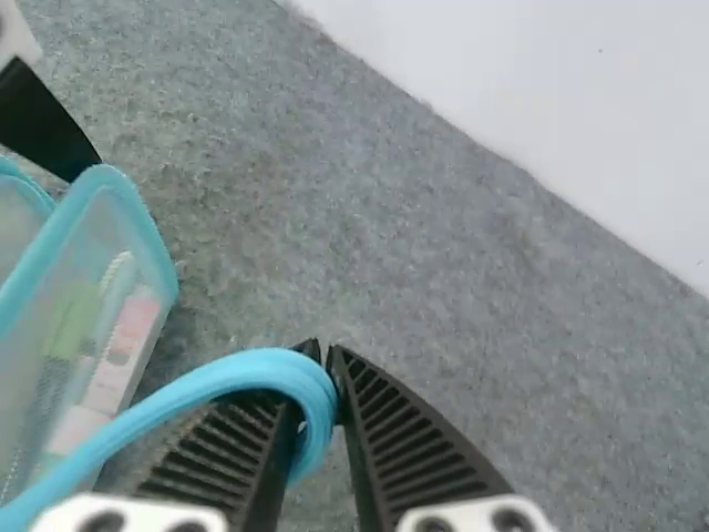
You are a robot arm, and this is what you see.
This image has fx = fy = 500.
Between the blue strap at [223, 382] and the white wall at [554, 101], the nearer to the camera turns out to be the blue strap.
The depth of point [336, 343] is 33.3 cm.
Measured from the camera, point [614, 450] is 38.5 cm away.
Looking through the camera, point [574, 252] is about 47.8 cm away.
